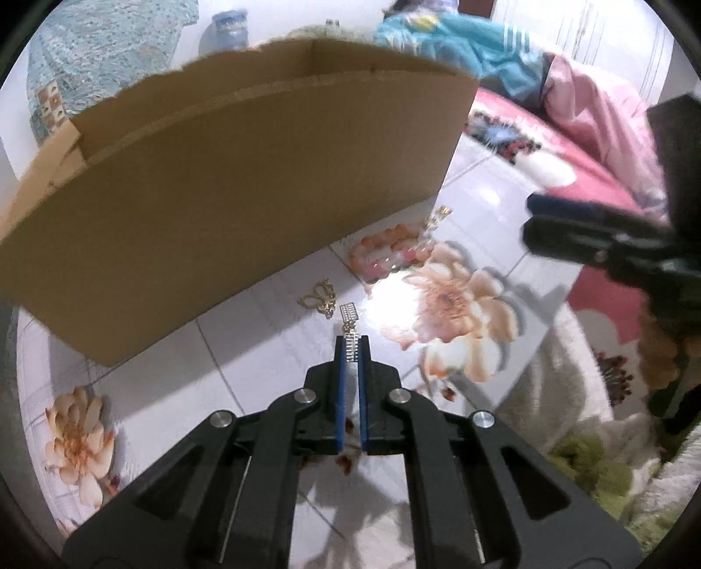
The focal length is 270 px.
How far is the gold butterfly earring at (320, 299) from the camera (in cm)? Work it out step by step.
Actual span ≈ 1.9 cm
Endpoints: (312, 290), (333, 314)
Span in pixels = √((333 − 312)² + (314 − 290)²) = 32 px
Depth = focal length × actual span ÷ span in pixels = 270 × 1.9 ÷ 32 = 16.0 cm
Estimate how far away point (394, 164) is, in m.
0.156
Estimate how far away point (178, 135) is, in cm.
6.5
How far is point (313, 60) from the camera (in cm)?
24.4
